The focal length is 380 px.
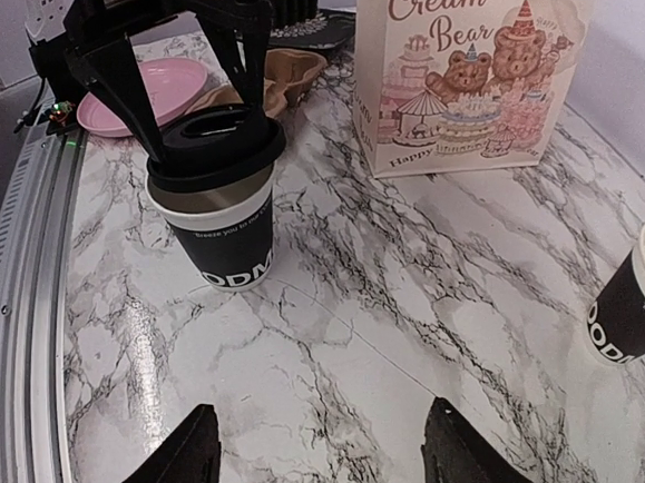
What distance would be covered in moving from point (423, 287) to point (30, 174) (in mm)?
507

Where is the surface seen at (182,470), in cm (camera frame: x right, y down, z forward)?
(-2.9, 4.8, 6.7)

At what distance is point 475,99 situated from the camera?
318mm

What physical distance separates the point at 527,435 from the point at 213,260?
10.34 inches

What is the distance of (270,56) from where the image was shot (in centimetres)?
48.7

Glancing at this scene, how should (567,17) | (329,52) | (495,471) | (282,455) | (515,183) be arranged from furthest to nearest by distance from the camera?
(329,52) → (515,183) → (567,17) → (282,455) → (495,471)

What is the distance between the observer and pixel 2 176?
0.414 metres

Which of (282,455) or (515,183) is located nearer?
(282,455)

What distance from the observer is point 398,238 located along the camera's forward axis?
13.45 inches

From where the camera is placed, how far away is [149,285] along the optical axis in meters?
0.311

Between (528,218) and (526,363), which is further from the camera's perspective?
(528,218)

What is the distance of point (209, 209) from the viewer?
0.700 ft

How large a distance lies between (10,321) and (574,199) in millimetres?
611

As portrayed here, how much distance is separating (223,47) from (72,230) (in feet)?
0.873

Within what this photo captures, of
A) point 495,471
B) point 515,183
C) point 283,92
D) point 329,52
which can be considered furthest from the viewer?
point 329,52

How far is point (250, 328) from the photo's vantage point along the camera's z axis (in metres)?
0.288

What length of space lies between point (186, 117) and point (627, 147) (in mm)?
591

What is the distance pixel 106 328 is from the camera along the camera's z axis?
0.283 m

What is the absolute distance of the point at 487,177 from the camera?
39.3 centimetres

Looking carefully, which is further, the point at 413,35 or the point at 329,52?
the point at 329,52

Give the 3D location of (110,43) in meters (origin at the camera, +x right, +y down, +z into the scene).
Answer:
(-0.094, -0.087, 0.136)

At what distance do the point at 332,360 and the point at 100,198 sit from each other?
0.999 ft

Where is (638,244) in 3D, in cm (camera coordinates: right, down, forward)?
(22.0, 0.4, 20.5)
